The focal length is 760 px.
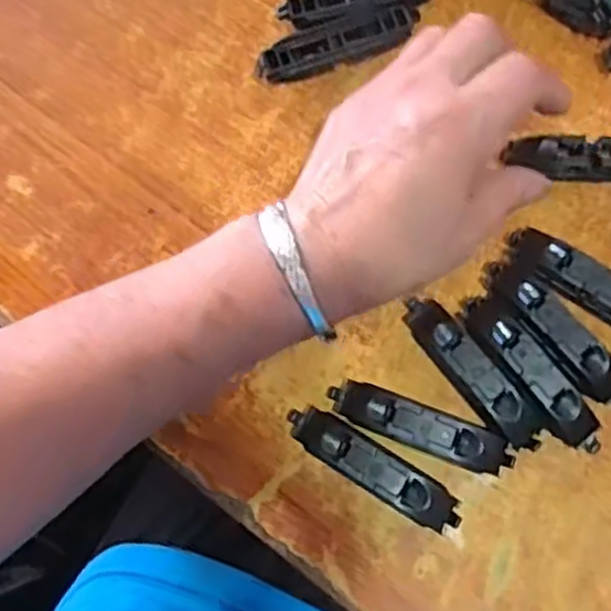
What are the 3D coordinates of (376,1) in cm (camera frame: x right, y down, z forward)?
(3.5, -15.0, 36.3)

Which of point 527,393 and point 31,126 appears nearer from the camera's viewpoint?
point 527,393

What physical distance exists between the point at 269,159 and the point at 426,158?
4.53 inches

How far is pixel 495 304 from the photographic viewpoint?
0.334 meters

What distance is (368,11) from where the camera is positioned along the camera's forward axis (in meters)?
0.362

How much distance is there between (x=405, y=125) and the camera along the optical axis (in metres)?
0.280

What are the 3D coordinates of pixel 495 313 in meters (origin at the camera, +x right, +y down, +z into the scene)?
(0.084, 0.004, 0.332)

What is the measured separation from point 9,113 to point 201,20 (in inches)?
4.16

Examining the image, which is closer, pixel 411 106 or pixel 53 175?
pixel 411 106

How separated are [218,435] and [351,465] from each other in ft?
0.204

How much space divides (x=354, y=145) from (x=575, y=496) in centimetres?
18.0

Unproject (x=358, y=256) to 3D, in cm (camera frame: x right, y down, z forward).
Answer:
(2.0, -1.8, 28.2)

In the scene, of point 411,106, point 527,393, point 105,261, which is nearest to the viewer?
point 411,106

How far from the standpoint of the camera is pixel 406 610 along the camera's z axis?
0.326 m

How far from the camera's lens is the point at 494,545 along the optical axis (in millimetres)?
329

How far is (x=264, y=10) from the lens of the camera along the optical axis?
38.3cm

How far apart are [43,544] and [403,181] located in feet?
1.926

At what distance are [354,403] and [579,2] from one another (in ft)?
0.754

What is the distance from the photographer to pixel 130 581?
1.343 ft

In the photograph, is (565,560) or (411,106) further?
(565,560)

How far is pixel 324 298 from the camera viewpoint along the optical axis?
0.942 ft

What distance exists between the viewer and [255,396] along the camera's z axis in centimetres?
34.8

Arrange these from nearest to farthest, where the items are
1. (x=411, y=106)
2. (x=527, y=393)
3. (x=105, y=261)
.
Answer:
(x=411, y=106) < (x=527, y=393) < (x=105, y=261)
